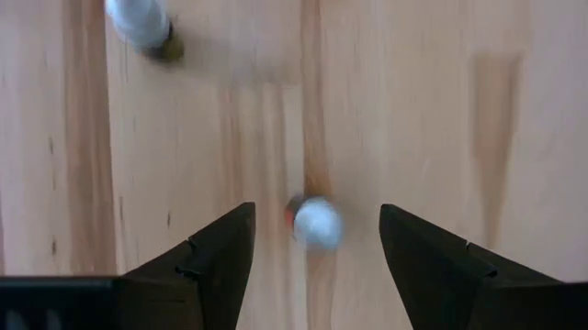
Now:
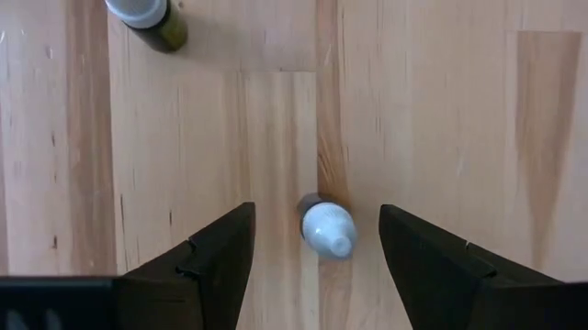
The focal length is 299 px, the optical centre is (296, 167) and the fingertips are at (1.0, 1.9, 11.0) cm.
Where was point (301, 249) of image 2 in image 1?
[290, 246]
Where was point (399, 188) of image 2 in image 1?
[376, 188]
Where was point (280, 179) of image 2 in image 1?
[271, 181]
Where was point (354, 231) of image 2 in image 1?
[339, 228]
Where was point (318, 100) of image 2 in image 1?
[303, 110]
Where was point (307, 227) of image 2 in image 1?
[298, 226]
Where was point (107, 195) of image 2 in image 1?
[106, 199]
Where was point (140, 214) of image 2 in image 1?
[139, 216]
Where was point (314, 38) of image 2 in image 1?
[299, 55]
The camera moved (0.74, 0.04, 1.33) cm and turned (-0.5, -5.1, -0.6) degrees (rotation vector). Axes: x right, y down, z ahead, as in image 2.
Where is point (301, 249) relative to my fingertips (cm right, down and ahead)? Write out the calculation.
In image 1: (290, 246)
Lens distortion: small
With the camera's turn undone = (290, 246) rotated by (0.5, 5.1, 0.6) degrees = (316, 243)
Shift in x = 316 - 301 = 15 px
Pixels from centre = 316 - 296 = 20 px
Depth = (focal length · move right - pixels from centre · move ahead) / shift = (299 · 0.74 - 20 · 1.33) / 15 = (221.26 - 26.6) / 15 = 194.66 / 15 = 13.0 cm
Right of the camera = (x - centre x) · depth / focal length = (301 - 296) · 13.0 / 299 = 0.2 cm
Down from the camera = (y - centre y) · depth / focal length = (249 - 167) · 13.0 / 299 = 3.6 cm
From the fingertips = (right, down, depth) - fingertips = (0.2, 3.6, 13.0) - (1.0, 1.9, 11.0) = (-0.8, 1.7, 2.0) cm
Would the fingertips close on that exact spot? no
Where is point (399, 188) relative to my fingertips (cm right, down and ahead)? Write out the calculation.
In image 1: (376, 188)
Lens distortion: small
With the camera's turn undone = (376, 188) rotated by (0.5, 5.1, 0.6) degrees = (405, 187)
Shift in x = 405 - 399 = 6 px, too small to triangulate
Depth ≈ 13.6 cm
Right of the camera = (x - centre x) · depth / focal length = (399 - 296) · 13.6 / 299 = 4.7 cm
Down from the camera = (y - centre y) · depth / focal length = (188 - 167) · 13.6 / 299 = 1.0 cm
From the fingertips = (right, down, depth) - fingertips = (4.7, 1.0, 13.6) - (1.0, 1.9, 11.0) = (3.7, -0.9, 2.6) cm
Would the fingertips close on that exact spot? no
